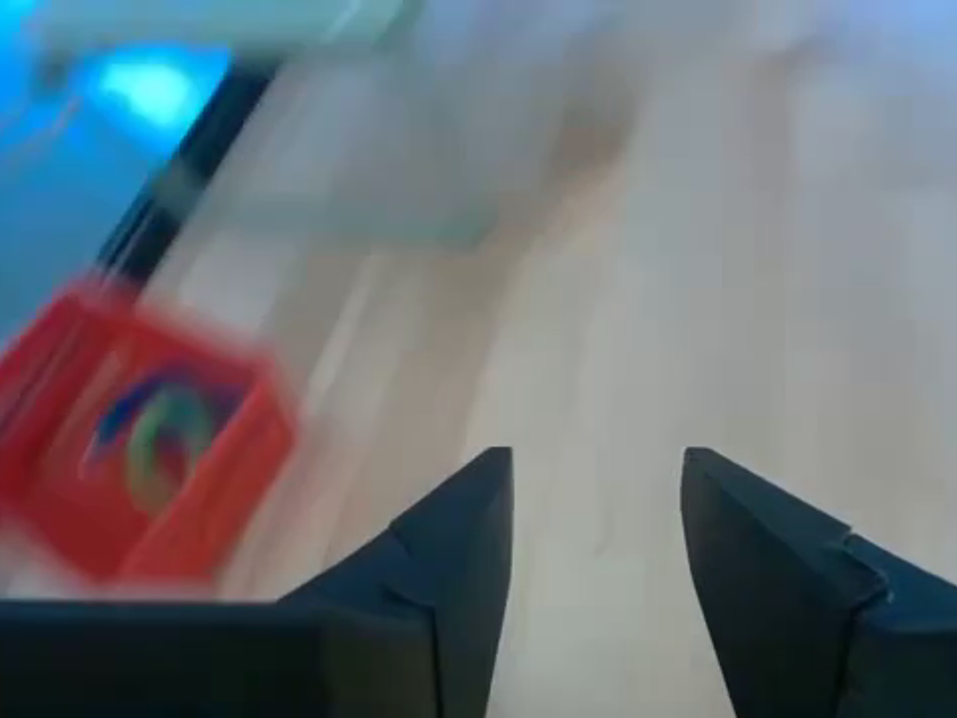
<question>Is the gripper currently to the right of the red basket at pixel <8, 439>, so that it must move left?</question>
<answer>Yes.</answer>
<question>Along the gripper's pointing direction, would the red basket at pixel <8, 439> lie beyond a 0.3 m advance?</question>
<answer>No.</answer>
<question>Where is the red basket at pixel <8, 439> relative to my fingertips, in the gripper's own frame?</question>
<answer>Left: 0.279 m / down: 0.091 m / forward: 0.195 m.</answer>
